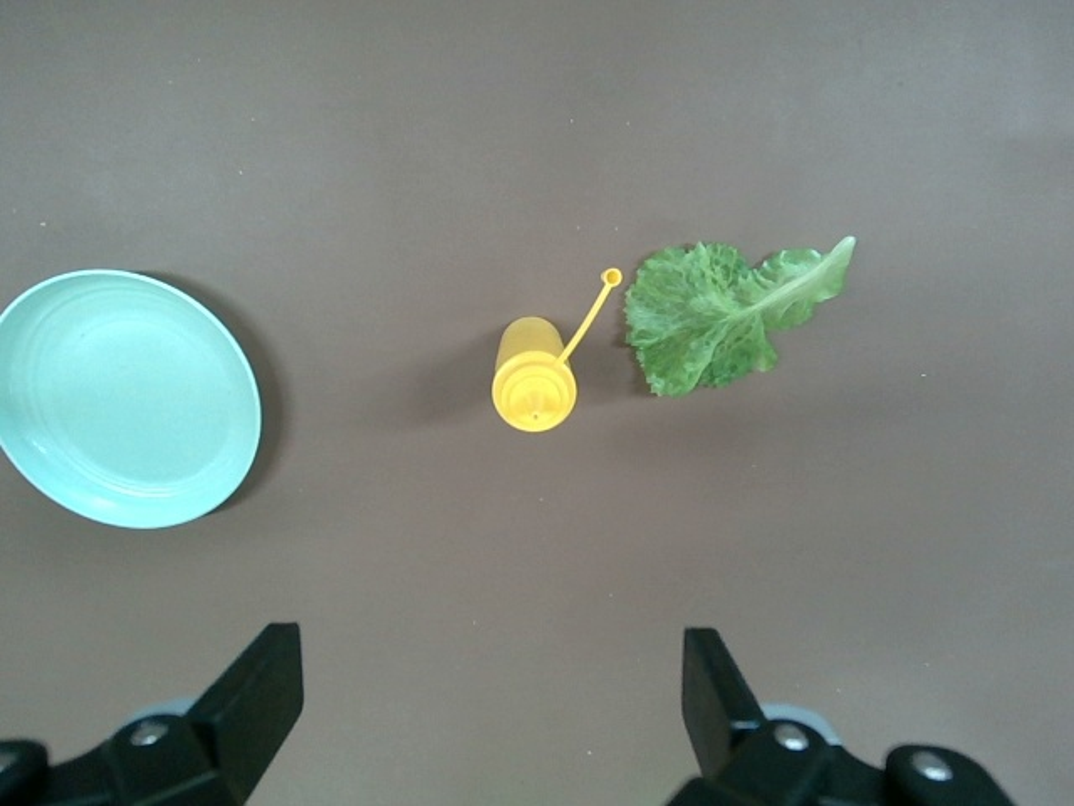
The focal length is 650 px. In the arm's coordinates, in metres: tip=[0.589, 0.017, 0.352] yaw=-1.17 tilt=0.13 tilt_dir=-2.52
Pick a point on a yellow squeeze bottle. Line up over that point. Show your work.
Yellow squeeze bottle: pixel (534, 390)
Going straight down, the gripper lands at: (507, 423)
Error right in the picture ≈ 0.015 m
Error up in the picture ≈ 0.018 m
Picture right, in the arm's axes = (cos(yaw), sin(yaw)) = (cos(-1.17), sin(-1.17)) = (0.390, -0.921)
Picture up, in the arm's axes = (-sin(yaw), cos(yaw)) = (0.921, 0.390)
Move = error right × picture right + error up × picture up = 0.015 × (0.390, -0.921) + 0.018 × (0.921, 0.390) = (0.022, -0.007) m
New position = tip + move = (0.589, 0.017) + (0.022, -0.007) = (0.611, 0.010) m
Length of the move = √(0.022² + (-0.007)²) = 0.023 m
Lined up to begin with (within 0.02 m)? 0.023 ≥ 0.02, so no
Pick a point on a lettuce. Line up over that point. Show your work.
Lettuce: pixel (702, 311)
Going straight down, the gripper lands at: (507, 423)
Error right in the picture ≈ 0.144 m
Error up in the picture ≈ 0.048 m
Picture right, in the arm's axes = (cos(yaw), sin(yaw)) = (cos(-1.17), sin(-1.17)) = (0.390, -0.921)
Picture up, in the arm's axes = (-sin(yaw), cos(yaw)) = (0.921, 0.390)
Move = error right × picture right + error up × picture up = 0.144 × (0.390, -0.921) + 0.048 × (0.921, 0.390) = (0.100, -0.114) m
New position = tip + move = (0.589, 0.017) + (0.100, -0.114) = (0.689, -0.097) m
Length of the move = √(0.100² + (-0.114)²) = 0.152 m
Lined up to begin with (within 0.02 m)? 0.152 ≥ 0.02, so no
